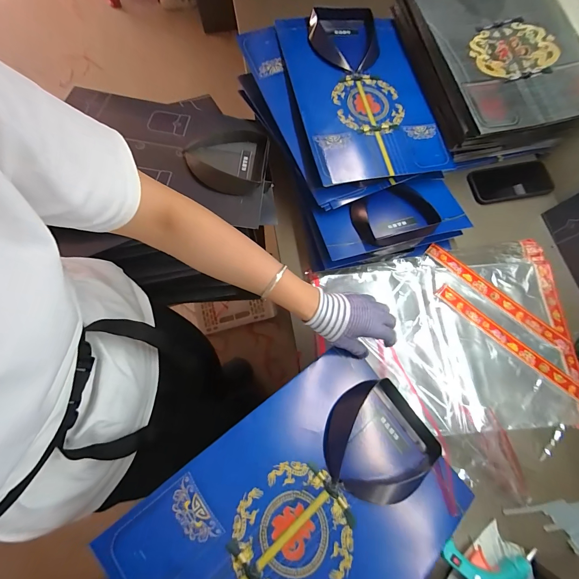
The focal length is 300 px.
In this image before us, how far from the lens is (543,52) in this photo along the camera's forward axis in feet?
1.969

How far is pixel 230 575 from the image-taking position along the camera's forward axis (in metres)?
0.334

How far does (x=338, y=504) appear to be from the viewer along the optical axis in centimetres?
39.0

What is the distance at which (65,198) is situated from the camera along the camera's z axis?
0.229 m

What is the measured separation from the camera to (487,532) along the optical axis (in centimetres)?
48.5

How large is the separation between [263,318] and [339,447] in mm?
990

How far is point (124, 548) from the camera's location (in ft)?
1.009

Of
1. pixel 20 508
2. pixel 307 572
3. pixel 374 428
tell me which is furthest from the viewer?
pixel 374 428

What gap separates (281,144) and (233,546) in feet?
2.175

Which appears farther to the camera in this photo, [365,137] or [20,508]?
[365,137]

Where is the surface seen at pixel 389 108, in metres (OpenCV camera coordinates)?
(0.205, -0.371, 0.625)

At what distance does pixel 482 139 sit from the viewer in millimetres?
605

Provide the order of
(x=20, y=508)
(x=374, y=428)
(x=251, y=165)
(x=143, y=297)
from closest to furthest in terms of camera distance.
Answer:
(x=20, y=508) → (x=374, y=428) → (x=143, y=297) → (x=251, y=165)

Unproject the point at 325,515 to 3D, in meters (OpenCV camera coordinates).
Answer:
(0.045, 0.284, 0.382)

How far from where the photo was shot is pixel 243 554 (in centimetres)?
34.4

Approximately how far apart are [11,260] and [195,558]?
0.345 metres

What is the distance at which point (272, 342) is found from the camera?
4.338ft

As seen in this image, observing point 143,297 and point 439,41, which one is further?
point 439,41

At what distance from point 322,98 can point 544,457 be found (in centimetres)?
77.5

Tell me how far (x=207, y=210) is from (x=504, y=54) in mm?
681

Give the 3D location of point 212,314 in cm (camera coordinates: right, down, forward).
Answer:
(-35.3, 11.3, 139.8)

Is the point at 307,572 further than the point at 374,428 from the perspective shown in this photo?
No

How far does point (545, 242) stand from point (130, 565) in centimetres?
85.3
